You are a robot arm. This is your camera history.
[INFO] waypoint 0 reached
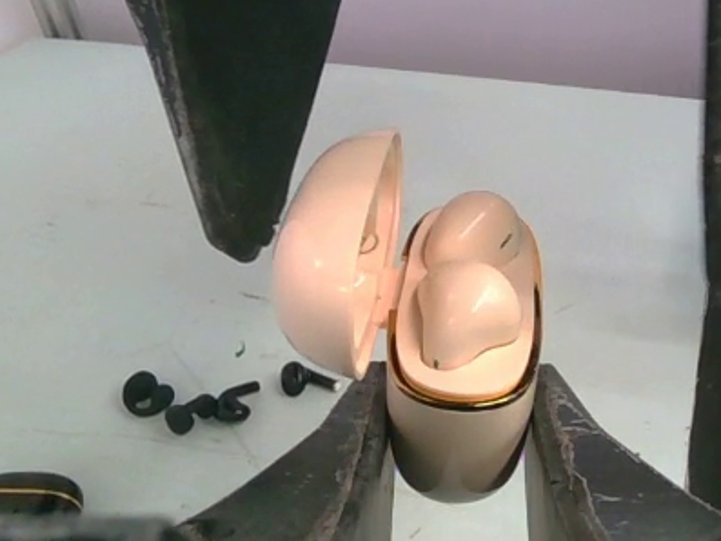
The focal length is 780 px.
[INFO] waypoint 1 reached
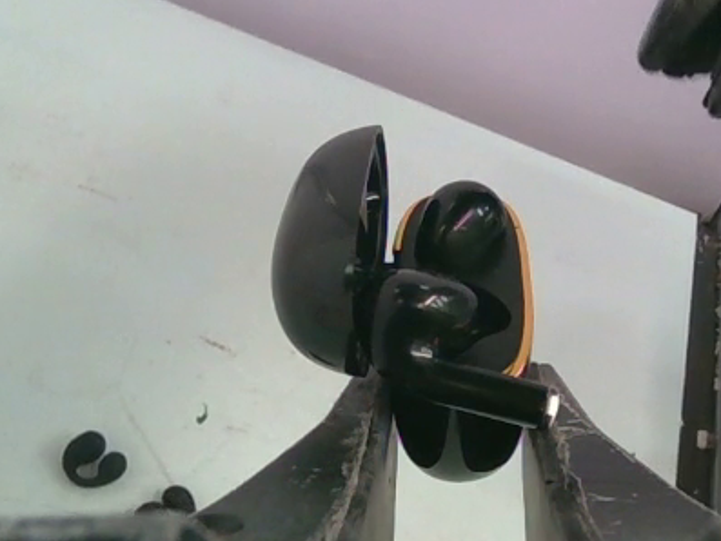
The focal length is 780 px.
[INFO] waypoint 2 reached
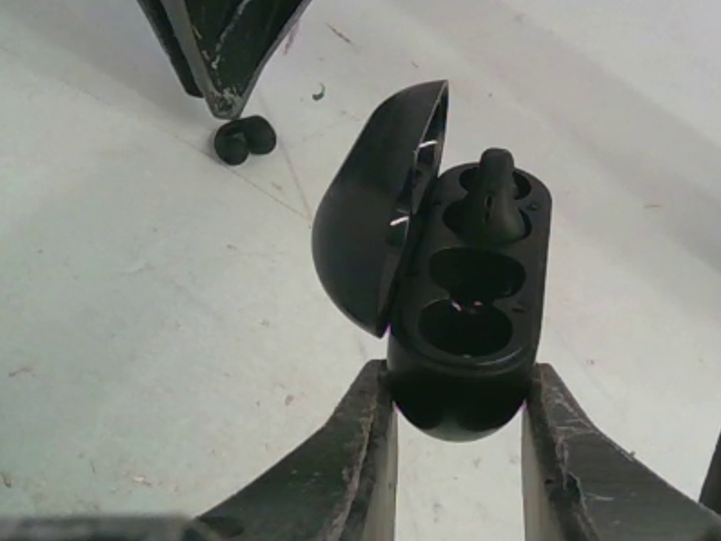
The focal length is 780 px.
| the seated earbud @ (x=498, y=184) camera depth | 0.140 m |
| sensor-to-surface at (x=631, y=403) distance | 0.341 m |
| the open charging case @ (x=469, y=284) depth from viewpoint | 0.132 m |
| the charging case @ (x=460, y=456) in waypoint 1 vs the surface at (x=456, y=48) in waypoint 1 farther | the surface at (x=456, y=48) in waypoint 1 |
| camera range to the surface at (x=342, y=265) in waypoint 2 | 0.118 m |
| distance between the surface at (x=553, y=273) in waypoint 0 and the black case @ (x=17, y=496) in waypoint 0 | 0.307 m |
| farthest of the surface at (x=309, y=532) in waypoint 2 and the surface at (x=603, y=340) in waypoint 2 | the surface at (x=603, y=340) in waypoint 2 |
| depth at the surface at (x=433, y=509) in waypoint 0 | 0.358 m |
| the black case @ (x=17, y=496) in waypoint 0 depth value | 0.371 m |
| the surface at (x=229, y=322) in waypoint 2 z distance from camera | 0.311 m |
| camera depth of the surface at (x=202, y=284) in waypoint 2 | 0.317 m |
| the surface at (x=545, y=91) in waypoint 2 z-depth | 0.444 m |
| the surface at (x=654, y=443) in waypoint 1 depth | 0.442 m |
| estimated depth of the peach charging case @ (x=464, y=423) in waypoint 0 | 0.106 m |
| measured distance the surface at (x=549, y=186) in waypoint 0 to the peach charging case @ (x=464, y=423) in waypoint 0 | 0.468 m |
